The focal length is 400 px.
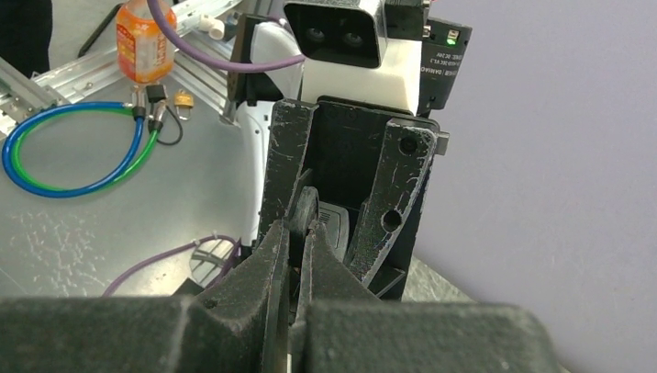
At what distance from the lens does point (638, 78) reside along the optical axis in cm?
49.0

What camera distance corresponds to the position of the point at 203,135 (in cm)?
77.3

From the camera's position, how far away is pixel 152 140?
70.5 cm

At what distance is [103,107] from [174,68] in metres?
0.20

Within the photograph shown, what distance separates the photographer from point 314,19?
168 mm

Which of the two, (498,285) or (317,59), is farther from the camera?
(498,285)

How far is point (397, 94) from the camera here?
191 millimetres

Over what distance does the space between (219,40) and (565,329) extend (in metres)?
0.97

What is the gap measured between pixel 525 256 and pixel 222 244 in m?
0.53

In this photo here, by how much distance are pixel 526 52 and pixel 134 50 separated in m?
0.65

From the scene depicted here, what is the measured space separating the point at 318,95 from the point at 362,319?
0.18 meters

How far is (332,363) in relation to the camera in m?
0.03

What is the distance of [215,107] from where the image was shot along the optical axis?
82.5cm

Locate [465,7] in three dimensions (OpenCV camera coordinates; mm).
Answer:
(183, -239, 533)

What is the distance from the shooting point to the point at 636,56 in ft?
1.57

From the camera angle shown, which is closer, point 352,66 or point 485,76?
point 352,66

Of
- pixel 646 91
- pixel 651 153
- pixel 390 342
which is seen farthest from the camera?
pixel 651 153

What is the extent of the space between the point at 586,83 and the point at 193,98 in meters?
0.69

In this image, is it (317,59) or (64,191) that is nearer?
(317,59)

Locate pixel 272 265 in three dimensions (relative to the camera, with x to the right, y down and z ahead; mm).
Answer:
(-14, 20, 99)

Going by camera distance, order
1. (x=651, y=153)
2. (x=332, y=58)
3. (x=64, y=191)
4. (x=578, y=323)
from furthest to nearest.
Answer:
(x=578, y=323) → (x=64, y=191) → (x=651, y=153) → (x=332, y=58)

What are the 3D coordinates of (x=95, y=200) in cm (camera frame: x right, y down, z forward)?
(-37.1, 2.3, 61.9)

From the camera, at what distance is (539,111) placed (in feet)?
1.86
